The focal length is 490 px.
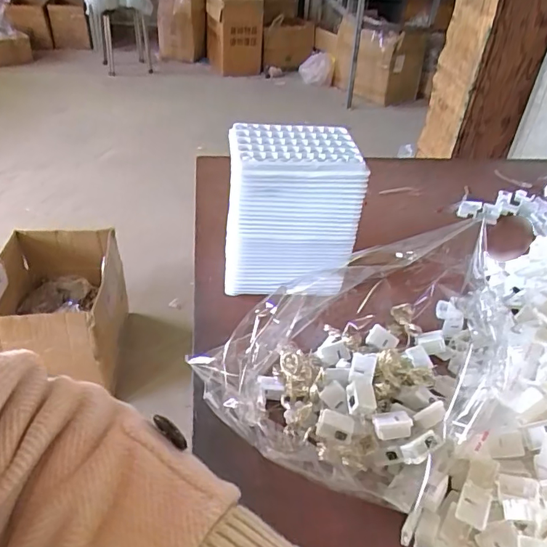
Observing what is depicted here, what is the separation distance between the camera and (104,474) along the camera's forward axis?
258 mm

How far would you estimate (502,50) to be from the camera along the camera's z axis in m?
1.261

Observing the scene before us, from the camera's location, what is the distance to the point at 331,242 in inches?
19.94

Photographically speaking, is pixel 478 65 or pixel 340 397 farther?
pixel 478 65

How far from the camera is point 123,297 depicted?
1434 mm

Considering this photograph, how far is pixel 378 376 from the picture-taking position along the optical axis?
1.361ft

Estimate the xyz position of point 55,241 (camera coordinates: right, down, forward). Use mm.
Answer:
(-597, -88, 1339)

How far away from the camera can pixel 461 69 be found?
1420 mm

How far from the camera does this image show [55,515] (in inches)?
9.77

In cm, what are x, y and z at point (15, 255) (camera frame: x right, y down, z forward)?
(-71.9, -4.9, 136.2)

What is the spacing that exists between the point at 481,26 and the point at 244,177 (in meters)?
1.113

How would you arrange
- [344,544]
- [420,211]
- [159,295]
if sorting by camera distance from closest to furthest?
[344,544], [420,211], [159,295]

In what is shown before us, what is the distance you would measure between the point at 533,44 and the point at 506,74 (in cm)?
9.1

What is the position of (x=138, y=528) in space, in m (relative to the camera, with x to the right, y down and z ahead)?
(-0.066, 0.125, 0.239)

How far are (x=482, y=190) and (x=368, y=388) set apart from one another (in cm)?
57.0

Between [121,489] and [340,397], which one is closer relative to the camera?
[121,489]

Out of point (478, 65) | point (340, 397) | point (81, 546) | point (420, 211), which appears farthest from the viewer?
point (478, 65)

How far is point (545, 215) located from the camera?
0.717 meters

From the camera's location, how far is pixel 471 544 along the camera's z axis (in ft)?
1.089

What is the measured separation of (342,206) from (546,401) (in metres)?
0.243

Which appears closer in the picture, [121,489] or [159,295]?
[121,489]

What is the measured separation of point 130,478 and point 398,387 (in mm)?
231

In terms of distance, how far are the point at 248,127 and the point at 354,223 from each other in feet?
0.475
